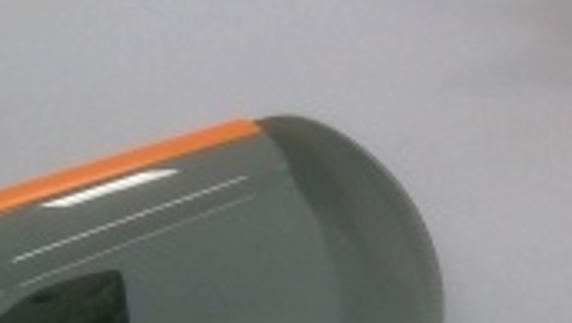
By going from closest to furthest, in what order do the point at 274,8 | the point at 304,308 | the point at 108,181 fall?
the point at 304,308 → the point at 108,181 → the point at 274,8

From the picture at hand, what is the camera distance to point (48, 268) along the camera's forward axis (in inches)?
8.13

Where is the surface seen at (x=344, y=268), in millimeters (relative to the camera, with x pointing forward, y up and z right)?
(215, -32, 18)

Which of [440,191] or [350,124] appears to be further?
[350,124]

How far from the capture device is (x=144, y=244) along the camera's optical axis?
0.217m

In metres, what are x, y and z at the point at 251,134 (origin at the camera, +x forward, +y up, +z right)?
(0.258, 0.009, -0.011)

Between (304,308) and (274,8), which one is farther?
(274,8)

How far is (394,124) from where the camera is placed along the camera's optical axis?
28.4cm

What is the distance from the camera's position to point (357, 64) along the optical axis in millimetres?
318

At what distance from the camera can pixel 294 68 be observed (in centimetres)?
31.1

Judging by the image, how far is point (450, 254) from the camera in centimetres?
22.6

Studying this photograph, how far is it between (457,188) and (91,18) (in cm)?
17.7

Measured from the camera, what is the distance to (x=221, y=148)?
252mm

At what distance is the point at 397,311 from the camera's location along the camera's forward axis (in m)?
0.198

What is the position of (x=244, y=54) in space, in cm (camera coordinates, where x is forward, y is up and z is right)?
(31.6, 4.4, -1.6)

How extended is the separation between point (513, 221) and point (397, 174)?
4.5 cm

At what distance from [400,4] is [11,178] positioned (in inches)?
8.27

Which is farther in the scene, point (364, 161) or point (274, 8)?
point (274, 8)

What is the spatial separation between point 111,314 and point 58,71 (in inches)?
8.85

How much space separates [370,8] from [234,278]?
0.197m

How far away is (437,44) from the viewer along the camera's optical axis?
13.32 inches

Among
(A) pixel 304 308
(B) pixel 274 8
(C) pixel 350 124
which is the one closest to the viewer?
(A) pixel 304 308
